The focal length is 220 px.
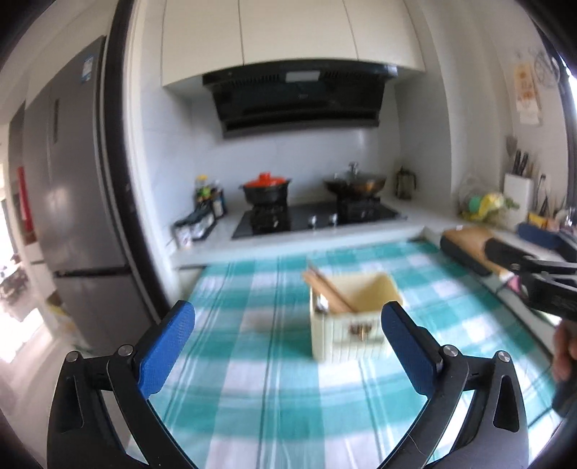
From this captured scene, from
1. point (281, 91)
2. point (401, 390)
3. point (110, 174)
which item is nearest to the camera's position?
point (401, 390)

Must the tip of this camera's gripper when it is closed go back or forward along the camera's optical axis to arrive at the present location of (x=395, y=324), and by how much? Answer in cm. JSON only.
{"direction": "back", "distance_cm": 3.8}

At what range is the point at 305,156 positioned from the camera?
1.24m

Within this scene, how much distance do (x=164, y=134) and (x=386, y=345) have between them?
1.07m

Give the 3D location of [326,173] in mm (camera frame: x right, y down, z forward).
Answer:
(237, -390, 1279)

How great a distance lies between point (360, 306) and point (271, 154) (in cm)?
104.0

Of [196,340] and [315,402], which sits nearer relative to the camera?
[315,402]

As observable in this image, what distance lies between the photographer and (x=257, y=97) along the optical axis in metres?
0.94

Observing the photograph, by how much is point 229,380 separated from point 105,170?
2.602 ft

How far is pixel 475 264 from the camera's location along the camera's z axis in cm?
48.8

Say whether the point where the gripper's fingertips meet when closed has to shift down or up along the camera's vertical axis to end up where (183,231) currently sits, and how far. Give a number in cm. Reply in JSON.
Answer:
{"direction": "up", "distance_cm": 6.5}

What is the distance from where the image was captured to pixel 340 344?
0.35 metres

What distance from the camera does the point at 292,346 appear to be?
0.43m

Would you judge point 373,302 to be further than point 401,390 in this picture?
Yes

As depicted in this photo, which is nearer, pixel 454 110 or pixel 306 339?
pixel 306 339

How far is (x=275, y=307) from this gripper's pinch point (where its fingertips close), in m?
0.45

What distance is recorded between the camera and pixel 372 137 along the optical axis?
47.30 inches

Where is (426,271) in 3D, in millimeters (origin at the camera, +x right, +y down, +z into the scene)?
(442, 102, 602)

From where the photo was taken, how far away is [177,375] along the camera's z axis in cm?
35.6

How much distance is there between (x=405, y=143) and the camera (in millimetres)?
1145

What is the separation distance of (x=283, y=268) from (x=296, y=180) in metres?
0.71

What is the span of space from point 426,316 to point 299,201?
1020mm

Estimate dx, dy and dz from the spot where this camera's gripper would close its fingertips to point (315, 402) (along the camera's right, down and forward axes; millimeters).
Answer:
(49, 241, 169)

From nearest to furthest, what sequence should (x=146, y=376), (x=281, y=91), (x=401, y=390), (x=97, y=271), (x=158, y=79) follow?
(x=146, y=376)
(x=401, y=390)
(x=158, y=79)
(x=97, y=271)
(x=281, y=91)

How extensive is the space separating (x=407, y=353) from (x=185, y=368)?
1.506 ft

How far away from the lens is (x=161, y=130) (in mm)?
757

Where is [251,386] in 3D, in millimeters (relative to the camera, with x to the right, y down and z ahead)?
(-64, 271, 342)
